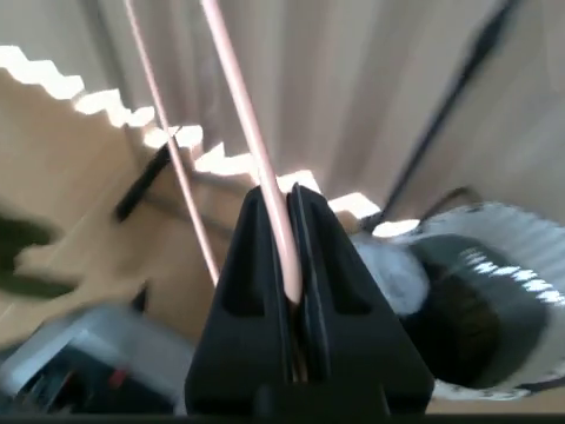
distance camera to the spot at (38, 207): 4.0 ft
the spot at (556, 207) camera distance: 3.0 ft
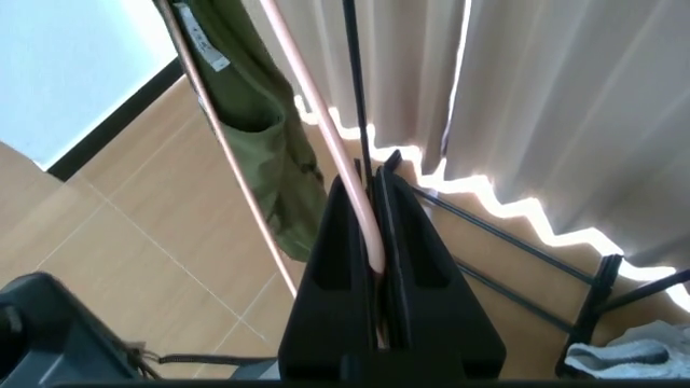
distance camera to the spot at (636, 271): 3.3 ft
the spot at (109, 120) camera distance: 4.9 ft
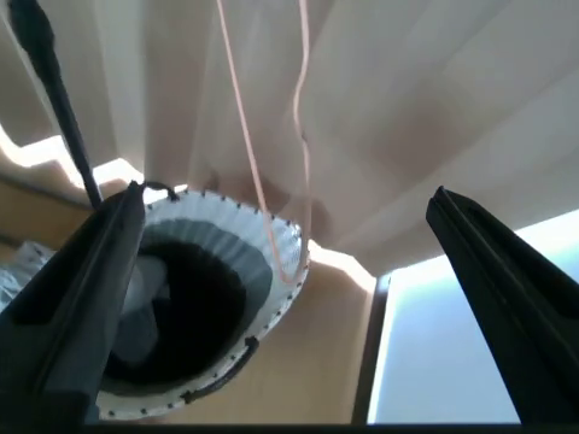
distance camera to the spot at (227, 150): 2.6 ft
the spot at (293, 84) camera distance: 2.0 ft
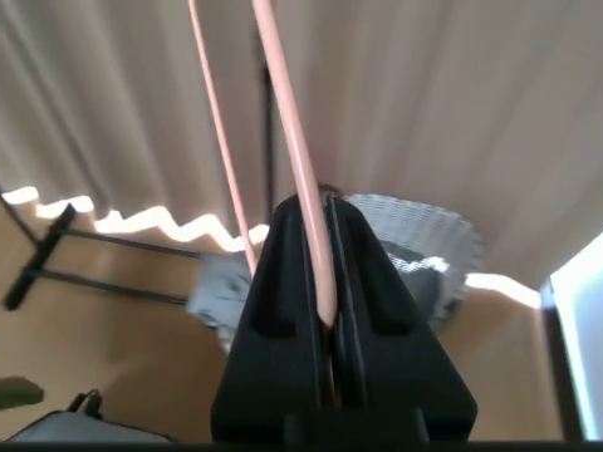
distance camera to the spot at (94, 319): 3.7 ft
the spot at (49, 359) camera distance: 3.5 ft
